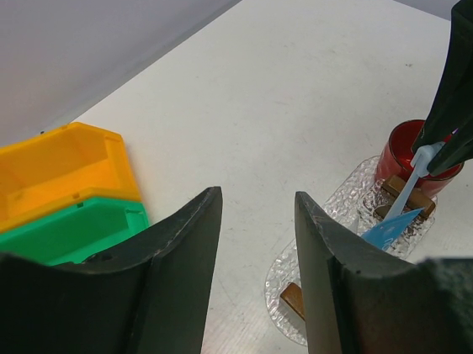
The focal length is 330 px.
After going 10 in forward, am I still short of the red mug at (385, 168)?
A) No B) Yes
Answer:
A
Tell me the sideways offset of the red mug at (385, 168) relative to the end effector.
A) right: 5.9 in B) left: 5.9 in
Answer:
A
